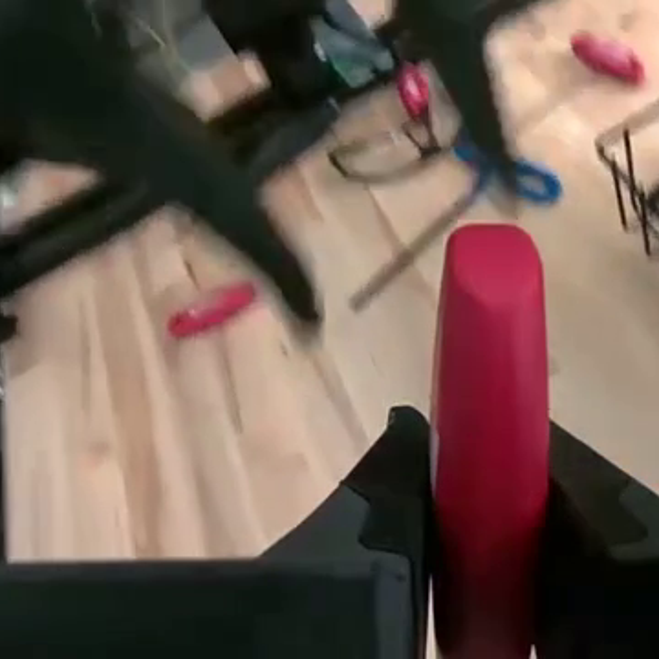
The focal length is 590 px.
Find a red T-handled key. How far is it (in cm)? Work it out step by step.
Location: (608, 55)
Endpoints: (571, 43), (644, 69)
Apparent span = √((644 − 571)² + (69 − 43)²) = 77 px
Real span ≈ 6.9 cm
Depth = focal length × real span / apparent span = 590 × 6.9 / 77 = 52.9 cm
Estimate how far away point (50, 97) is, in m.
0.112
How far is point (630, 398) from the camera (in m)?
0.358
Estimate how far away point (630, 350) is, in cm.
37.3
